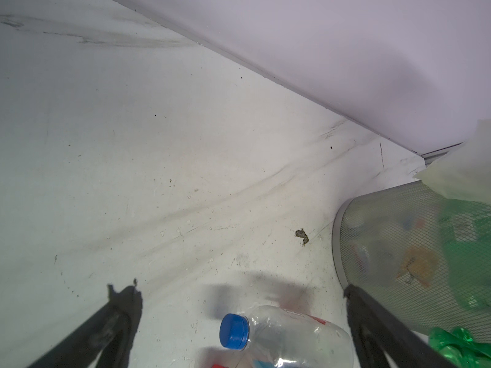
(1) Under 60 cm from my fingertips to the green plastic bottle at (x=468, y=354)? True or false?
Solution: True.
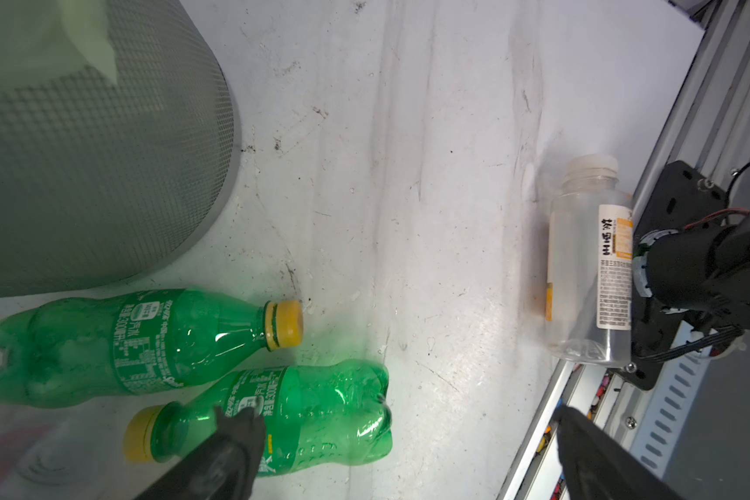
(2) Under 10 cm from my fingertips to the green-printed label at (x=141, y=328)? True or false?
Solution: False.
